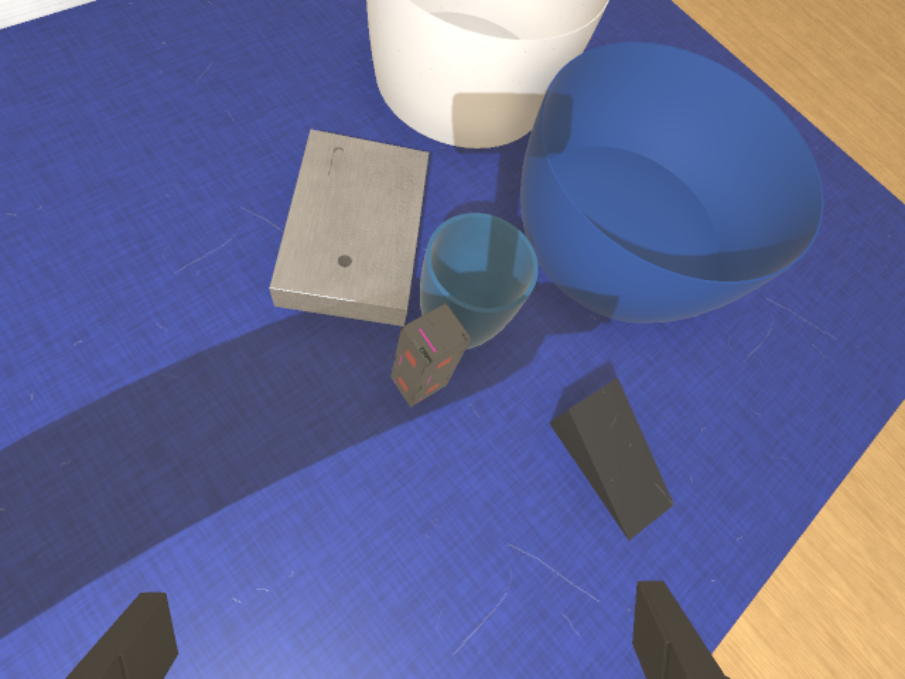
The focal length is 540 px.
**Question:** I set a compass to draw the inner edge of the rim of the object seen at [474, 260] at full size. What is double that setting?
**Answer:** 7.8 cm

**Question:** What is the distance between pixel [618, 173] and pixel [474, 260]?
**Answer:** 23.4 cm

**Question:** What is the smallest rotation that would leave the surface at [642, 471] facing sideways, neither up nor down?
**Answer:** 68°

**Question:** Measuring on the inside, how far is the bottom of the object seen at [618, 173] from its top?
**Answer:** 11.4 cm

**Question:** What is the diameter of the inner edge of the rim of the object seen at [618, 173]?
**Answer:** 25.3 cm

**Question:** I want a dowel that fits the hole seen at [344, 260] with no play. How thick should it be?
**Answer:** 1.2 cm

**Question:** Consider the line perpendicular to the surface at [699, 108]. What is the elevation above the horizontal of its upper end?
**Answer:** 5°

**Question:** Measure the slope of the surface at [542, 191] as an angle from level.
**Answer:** 88°

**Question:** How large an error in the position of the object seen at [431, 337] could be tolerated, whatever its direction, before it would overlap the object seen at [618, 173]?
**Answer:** 12.9 cm

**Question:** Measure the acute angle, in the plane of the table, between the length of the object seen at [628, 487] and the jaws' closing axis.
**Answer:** 59°

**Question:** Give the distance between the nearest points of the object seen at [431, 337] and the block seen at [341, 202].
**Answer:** 3.4 cm

